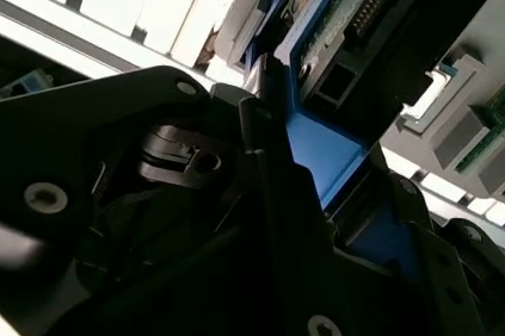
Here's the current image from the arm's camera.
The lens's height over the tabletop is 263mm.
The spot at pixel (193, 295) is 215mm above the tabletop.
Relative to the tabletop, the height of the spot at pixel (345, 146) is 159mm.
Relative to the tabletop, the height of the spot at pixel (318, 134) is 158mm.
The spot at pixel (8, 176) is 210mm above the tabletop.
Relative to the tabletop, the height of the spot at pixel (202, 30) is 0mm.
